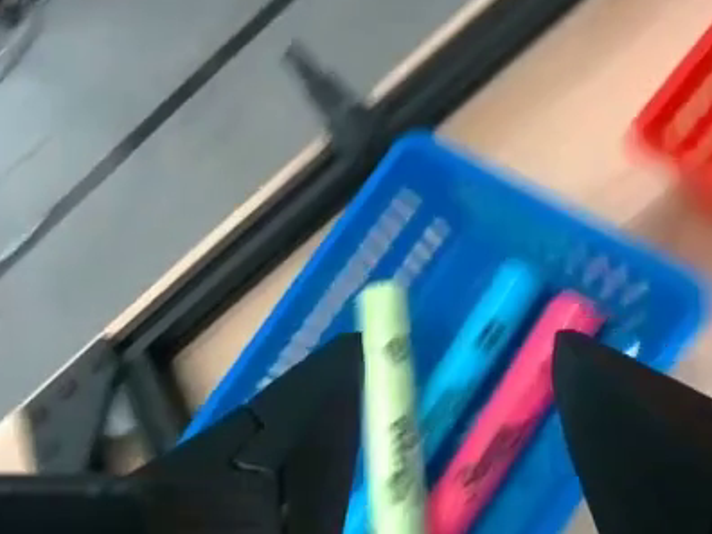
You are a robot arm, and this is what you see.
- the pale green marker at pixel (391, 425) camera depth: 19.5 cm
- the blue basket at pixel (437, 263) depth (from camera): 22.9 cm
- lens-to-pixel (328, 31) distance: 164.9 cm
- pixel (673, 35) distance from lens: 22.6 cm
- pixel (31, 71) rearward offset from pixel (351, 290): 214.2 cm
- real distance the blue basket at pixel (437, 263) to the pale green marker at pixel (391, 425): 6.8 cm
